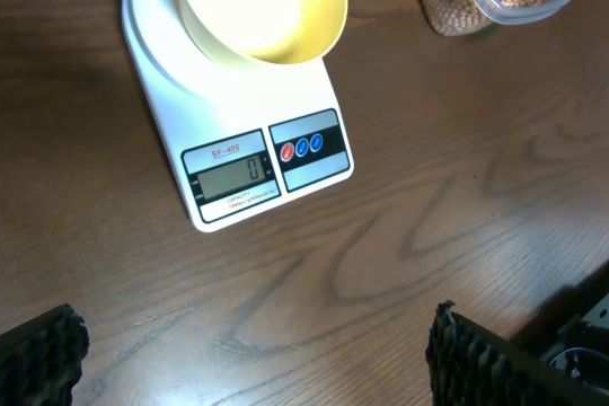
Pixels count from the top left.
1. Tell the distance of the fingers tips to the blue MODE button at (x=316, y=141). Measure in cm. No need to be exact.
23 centimeters away.
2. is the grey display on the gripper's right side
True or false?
false
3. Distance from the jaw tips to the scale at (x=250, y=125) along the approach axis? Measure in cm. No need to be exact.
21 centimeters.
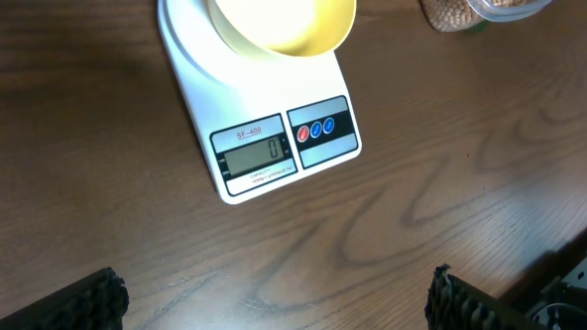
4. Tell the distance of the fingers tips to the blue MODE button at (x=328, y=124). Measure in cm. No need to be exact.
23 centimeters away.
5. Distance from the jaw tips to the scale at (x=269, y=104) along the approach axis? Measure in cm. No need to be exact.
21 centimeters.
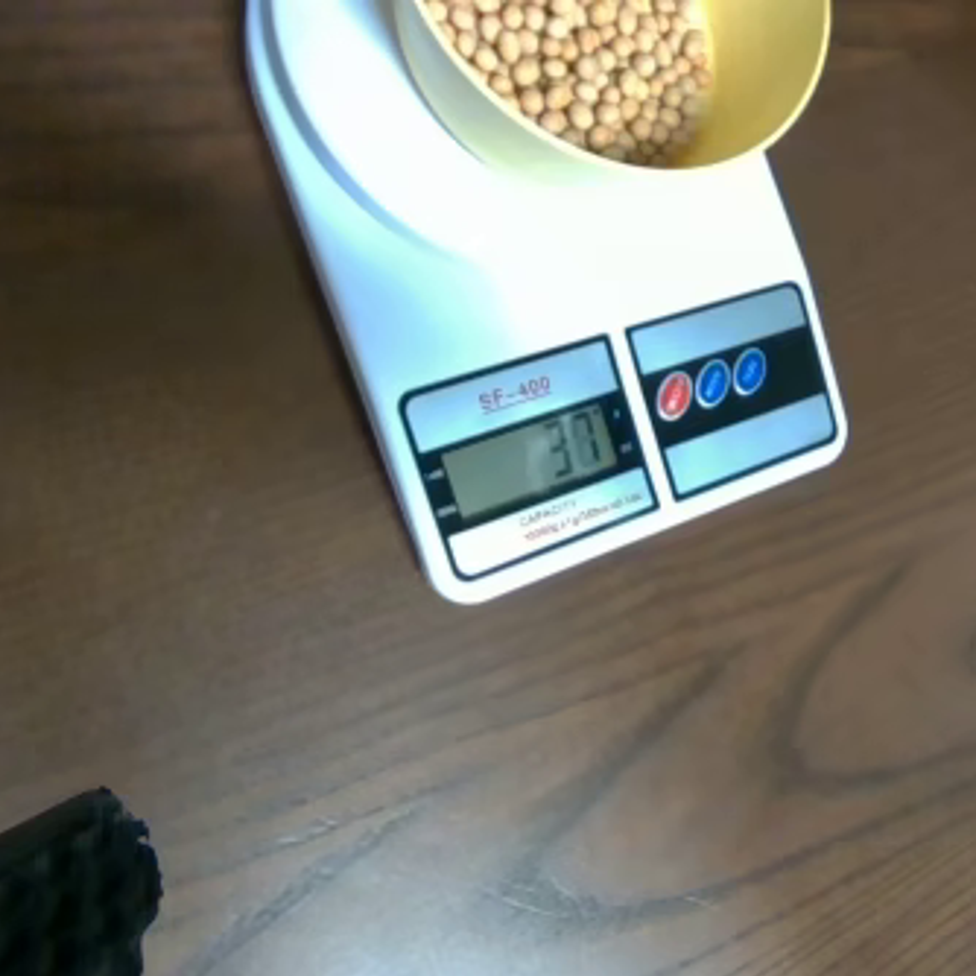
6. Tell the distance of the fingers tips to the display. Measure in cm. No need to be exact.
19 centimeters away.
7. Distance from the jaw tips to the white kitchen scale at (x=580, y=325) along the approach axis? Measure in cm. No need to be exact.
21 centimeters.
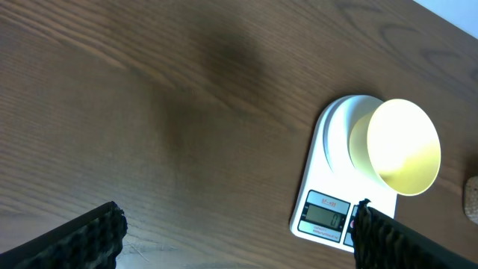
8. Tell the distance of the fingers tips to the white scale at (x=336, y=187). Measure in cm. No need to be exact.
27 centimeters away.
